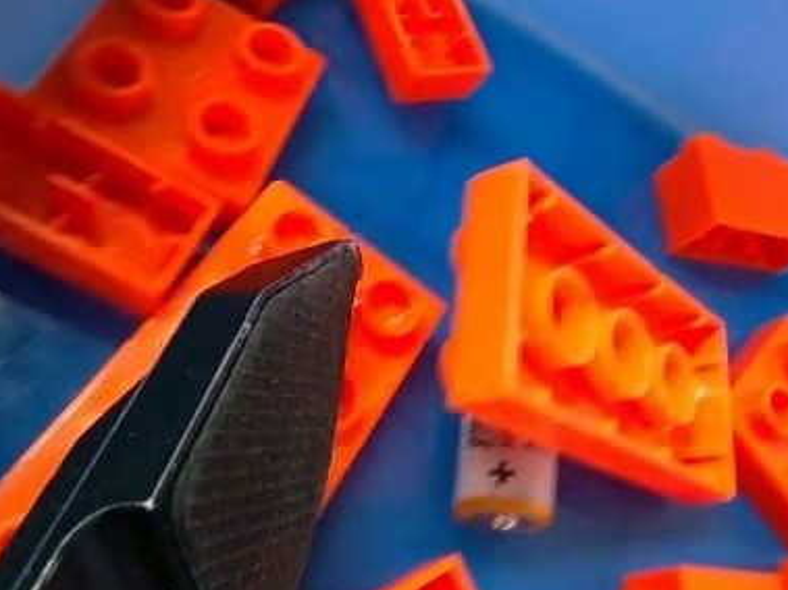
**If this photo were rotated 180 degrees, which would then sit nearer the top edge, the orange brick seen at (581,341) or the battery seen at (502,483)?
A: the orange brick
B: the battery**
B

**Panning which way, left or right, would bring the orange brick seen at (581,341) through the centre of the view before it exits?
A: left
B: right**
B

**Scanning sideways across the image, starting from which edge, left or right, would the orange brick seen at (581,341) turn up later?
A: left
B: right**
A

